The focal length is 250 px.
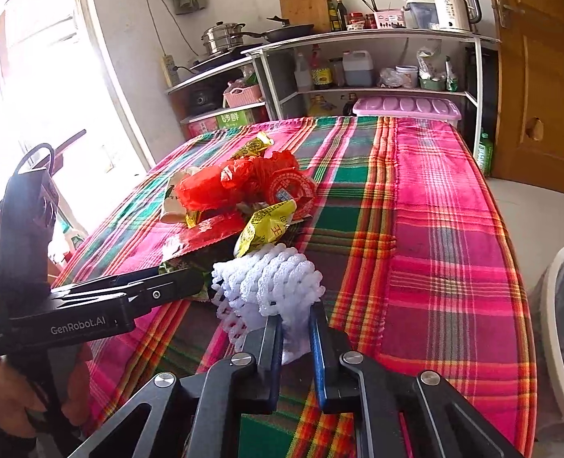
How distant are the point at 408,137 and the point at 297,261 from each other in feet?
0.981

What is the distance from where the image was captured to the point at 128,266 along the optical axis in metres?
0.253

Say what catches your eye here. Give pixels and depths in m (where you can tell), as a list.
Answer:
- lilac box (405,109): 0.983 m
- white foam net (270,280)
- wooden door (547,76)

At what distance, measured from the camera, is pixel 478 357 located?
0.317 ft

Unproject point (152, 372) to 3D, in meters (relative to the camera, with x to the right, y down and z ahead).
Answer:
(-0.098, 0.104, 0.146)

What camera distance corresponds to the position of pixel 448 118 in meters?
0.867

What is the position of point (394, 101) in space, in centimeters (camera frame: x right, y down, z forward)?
(57.5, -68.2, 109.6)

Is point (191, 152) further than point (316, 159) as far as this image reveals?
Yes

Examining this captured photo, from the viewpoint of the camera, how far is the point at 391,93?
1.163 metres

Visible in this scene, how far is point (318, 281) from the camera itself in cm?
12.3

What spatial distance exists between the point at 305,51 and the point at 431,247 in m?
1.464

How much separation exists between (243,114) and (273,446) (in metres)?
1.497

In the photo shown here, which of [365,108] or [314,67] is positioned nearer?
[365,108]

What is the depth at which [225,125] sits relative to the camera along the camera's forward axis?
57.41 inches

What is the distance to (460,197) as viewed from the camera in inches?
7.75

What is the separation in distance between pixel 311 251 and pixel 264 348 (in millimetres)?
122

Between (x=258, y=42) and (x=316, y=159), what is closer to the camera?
(x=316, y=159)

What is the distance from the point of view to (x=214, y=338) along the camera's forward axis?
158mm
